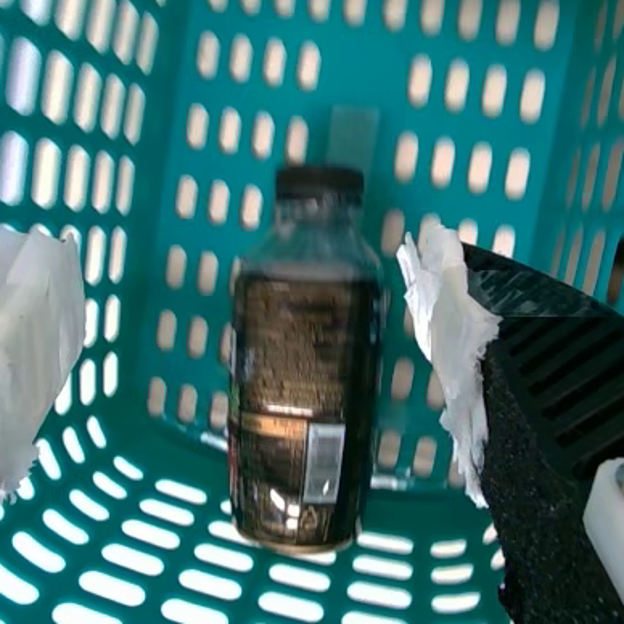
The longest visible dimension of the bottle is 6.4 inches.
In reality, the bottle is 2.4 inches wide.
